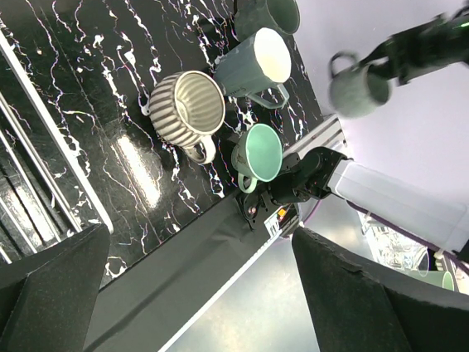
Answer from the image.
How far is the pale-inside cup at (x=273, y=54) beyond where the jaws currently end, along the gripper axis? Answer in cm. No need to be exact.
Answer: 39 cm
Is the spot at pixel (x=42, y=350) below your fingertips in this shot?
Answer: yes
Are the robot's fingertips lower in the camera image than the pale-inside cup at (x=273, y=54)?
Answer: yes
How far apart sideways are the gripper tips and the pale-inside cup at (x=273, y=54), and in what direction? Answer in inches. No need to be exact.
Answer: 4 in right
